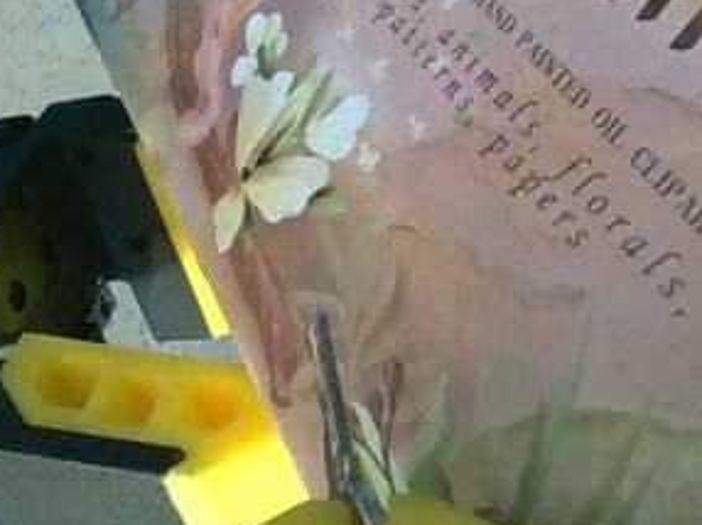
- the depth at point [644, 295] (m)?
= 0.092
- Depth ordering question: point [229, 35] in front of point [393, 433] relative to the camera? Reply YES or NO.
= NO
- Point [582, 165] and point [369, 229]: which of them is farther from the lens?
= point [369, 229]
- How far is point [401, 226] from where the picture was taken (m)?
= 0.117
